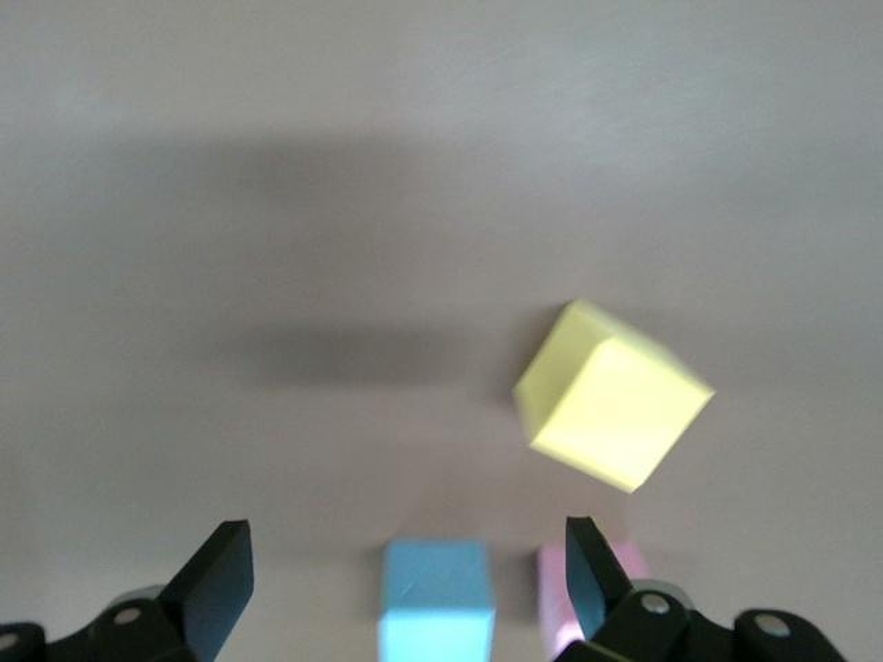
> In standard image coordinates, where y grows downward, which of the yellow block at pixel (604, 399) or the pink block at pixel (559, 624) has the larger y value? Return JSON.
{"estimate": "the pink block"}
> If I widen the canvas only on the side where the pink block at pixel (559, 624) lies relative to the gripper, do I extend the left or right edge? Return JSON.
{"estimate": "right"}
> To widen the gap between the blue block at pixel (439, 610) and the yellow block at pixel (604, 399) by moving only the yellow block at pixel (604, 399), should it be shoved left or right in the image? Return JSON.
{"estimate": "right"}
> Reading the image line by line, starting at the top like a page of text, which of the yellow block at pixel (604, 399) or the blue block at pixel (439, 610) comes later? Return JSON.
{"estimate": "the blue block"}
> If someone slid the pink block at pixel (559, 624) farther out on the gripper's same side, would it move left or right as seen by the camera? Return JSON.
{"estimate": "right"}
